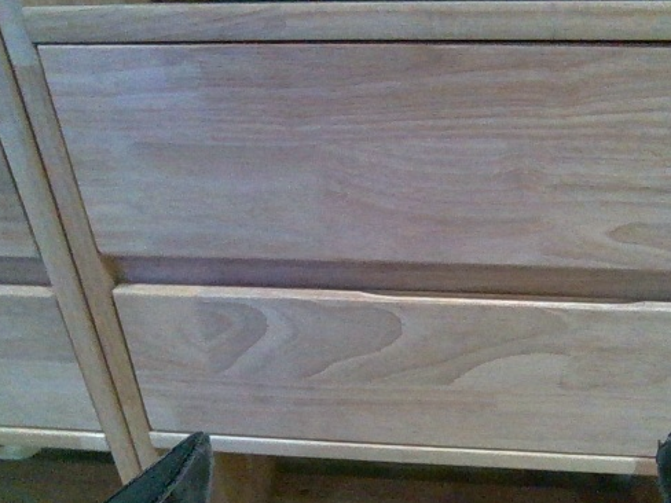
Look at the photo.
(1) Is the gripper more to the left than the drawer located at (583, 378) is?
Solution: Yep.
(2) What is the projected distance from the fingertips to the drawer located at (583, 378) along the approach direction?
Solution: 26.4 cm.
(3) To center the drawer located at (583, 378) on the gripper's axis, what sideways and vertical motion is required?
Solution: Right 14.0 cm, down 16.9 cm.
